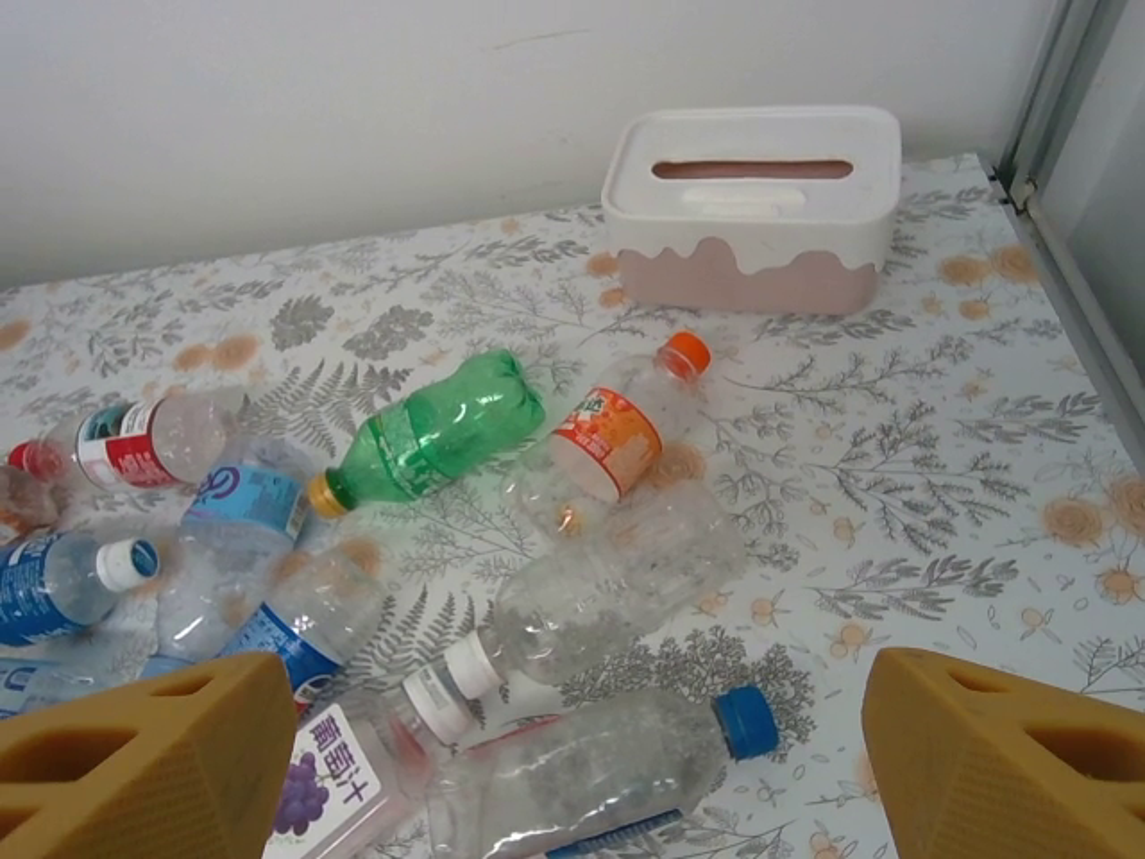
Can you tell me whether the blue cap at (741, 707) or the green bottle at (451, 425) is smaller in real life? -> The blue cap
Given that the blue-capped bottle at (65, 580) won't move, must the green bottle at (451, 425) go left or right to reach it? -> Left
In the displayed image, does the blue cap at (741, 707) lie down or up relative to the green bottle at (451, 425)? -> Down
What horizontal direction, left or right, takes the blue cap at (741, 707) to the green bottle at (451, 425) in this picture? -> Left
